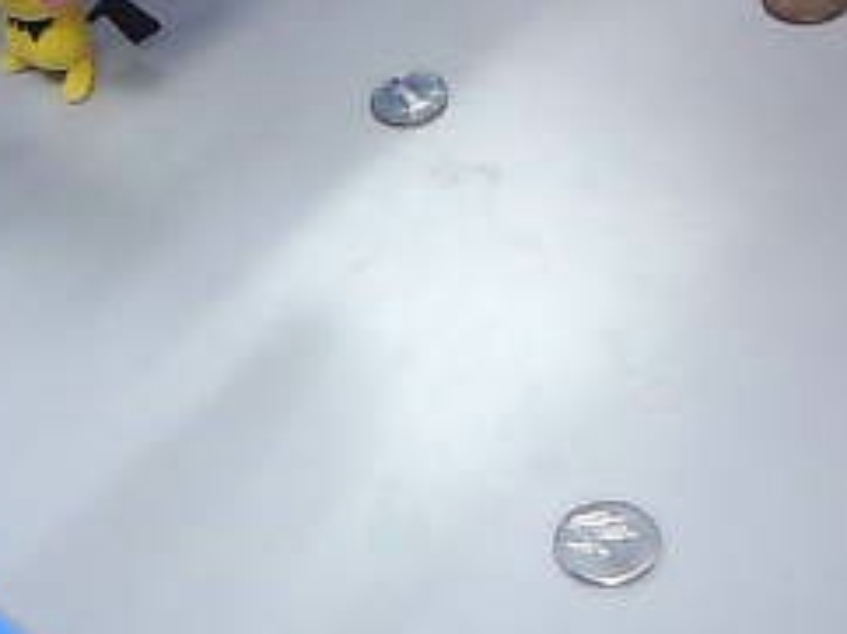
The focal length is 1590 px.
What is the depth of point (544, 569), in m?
0.29
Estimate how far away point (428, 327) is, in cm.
33.7
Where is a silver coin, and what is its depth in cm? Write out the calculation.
Position in the image: (610, 541)
Endpoints: (554, 544), (663, 544)
Span in pixels = 663 − 554 = 109 px
Real span ≈ 1.9 cm
Depth = focal length × real span ÷ span in pixels = 1590 × 1.9 ÷ 109 = 27.7 cm
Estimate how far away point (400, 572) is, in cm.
30.0
